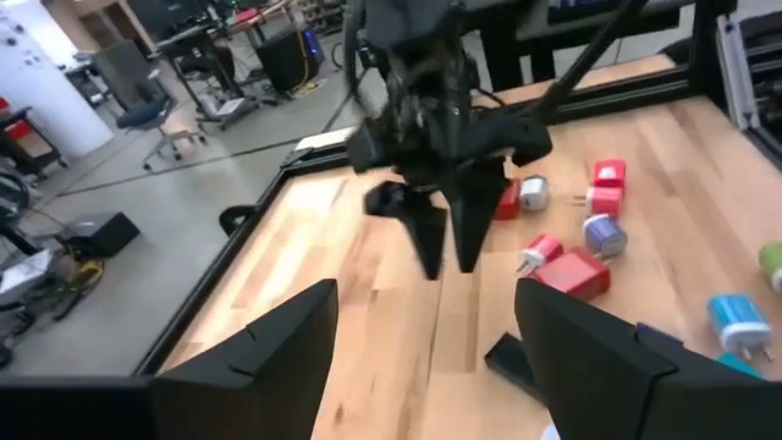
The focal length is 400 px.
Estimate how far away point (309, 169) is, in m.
0.805
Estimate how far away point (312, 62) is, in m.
4.897
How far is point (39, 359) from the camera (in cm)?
225.0
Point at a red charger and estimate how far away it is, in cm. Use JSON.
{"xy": [574, 274], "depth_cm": 37.5}
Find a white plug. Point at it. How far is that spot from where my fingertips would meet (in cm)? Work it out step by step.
Where the fingertips would meet: at (431, 293), depth ~ 11.0 cm
White plug: at (533, 194), depth ~ 49.1 cm
Forward = object depth - fingertip depth = 49.1 - 11.0 = 38.1 cm
Right of the fingertips ~ 16.2 cm
Down from the fingertips ~ -5.5 cm
Distance = sqrt(forward**2 + right**2 + down**2) = sqrt(38.1**2 + 16.2**2 + (-5.5)**2) = 41.8 cm
